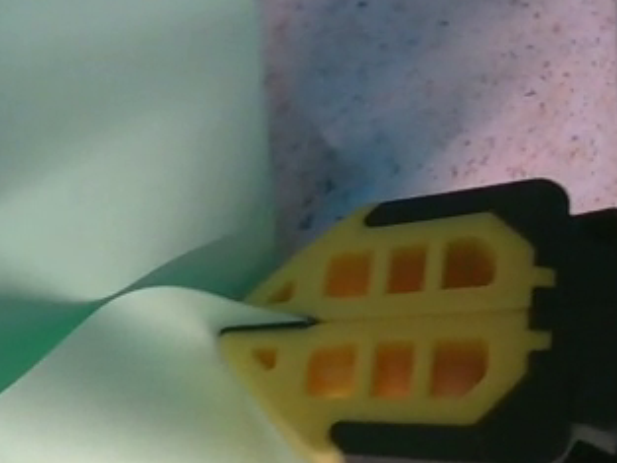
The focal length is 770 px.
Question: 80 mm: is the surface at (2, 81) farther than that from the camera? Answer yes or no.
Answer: yes

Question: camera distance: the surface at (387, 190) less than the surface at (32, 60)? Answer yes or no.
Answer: no

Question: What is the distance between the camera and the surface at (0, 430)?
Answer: ~124 mm

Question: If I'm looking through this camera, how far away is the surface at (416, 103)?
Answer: ~191 mm

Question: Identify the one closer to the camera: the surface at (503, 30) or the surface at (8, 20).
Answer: the surface at (8, 20)

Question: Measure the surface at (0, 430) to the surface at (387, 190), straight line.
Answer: ~105 mm

